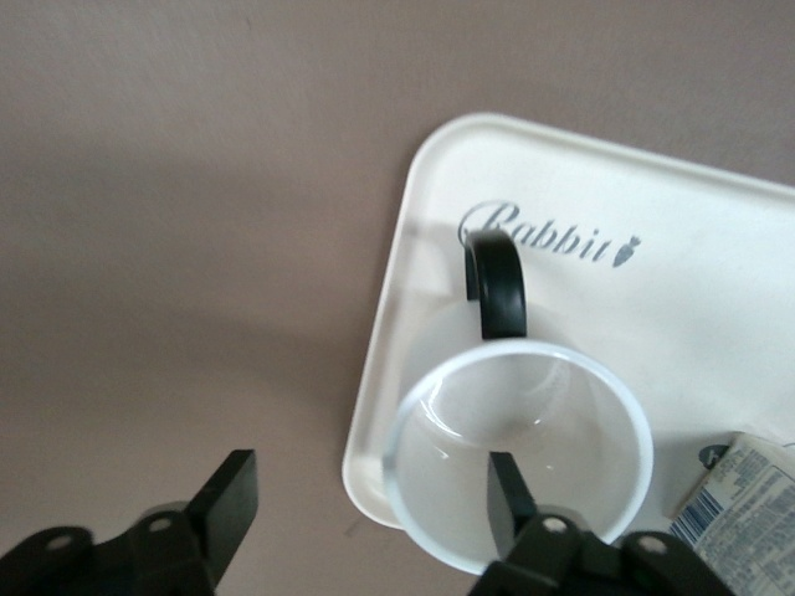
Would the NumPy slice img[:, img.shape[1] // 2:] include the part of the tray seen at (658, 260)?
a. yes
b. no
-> a
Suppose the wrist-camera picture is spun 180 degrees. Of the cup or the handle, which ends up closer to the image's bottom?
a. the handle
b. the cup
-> a
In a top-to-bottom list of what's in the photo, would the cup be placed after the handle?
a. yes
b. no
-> a
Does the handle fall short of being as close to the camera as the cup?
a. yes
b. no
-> b
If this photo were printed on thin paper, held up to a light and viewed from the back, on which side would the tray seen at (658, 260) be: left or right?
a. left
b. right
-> a
